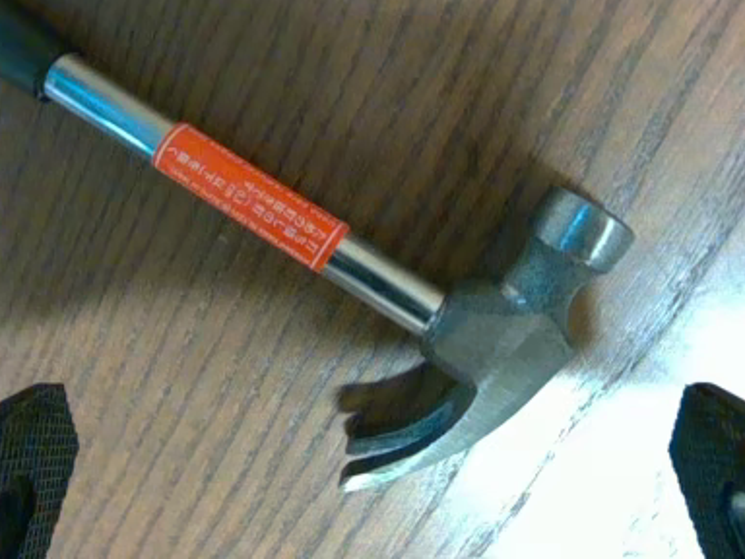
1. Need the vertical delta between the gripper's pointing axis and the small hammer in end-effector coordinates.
Up: 0.9 cm.
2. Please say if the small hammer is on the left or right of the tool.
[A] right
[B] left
A
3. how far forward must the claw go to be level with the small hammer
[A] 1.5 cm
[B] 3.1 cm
A
